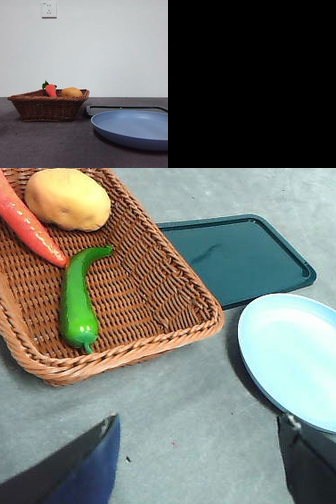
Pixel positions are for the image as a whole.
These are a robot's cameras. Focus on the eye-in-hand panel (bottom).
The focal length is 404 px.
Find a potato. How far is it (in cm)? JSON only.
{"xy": [68, 198], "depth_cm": 43.0}
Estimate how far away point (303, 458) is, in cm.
10.8
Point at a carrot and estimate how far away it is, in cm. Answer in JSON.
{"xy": [5, 201], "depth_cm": 39.6}
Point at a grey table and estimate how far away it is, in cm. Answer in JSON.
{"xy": [194, 469], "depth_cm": 34.7}
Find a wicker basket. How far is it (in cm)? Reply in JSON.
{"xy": [17, 321], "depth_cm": 30.6}
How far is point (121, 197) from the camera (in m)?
0.471
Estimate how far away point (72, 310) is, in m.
0.360
